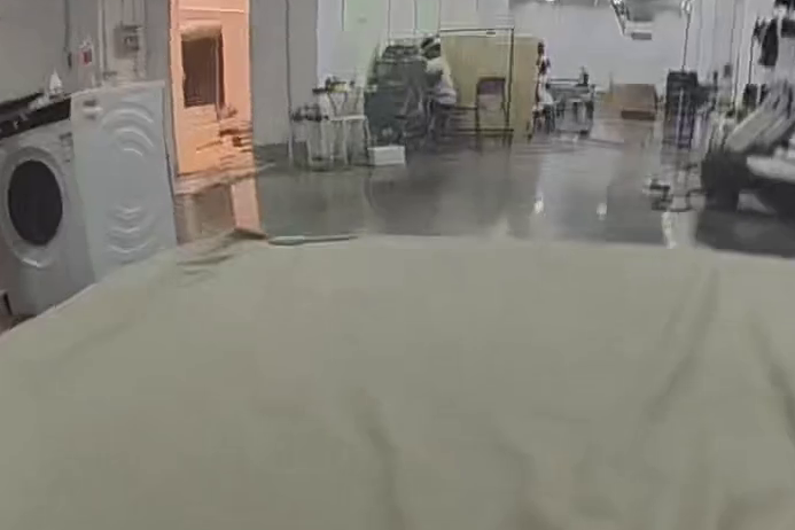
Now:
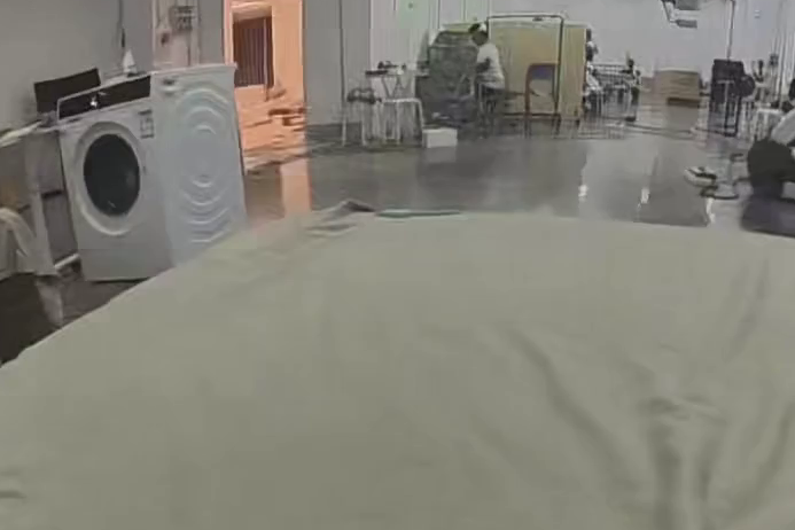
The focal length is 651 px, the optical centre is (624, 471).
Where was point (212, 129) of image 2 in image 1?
[139, 152]
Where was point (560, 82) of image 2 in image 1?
[511, 96]
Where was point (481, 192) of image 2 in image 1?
[432, 210]
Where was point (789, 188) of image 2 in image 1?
[744, 199]
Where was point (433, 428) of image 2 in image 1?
out of view
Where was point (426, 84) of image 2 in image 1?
[374, 101]
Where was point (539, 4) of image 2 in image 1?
[492, 18]
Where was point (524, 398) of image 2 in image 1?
[344, 511]
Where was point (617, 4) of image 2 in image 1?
[571, 17]
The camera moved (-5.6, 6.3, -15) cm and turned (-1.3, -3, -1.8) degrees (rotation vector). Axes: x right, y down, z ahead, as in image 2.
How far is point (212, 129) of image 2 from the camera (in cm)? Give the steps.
In image 1: (139, 152)
Lens distortion: too large to triangulate
Estimated depth ~ 212.6 cm
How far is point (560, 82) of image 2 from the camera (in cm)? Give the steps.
In image 1: (511, 96)
Lens distortion: too large to triangulate
Estimated depth ~ 632.1 cm
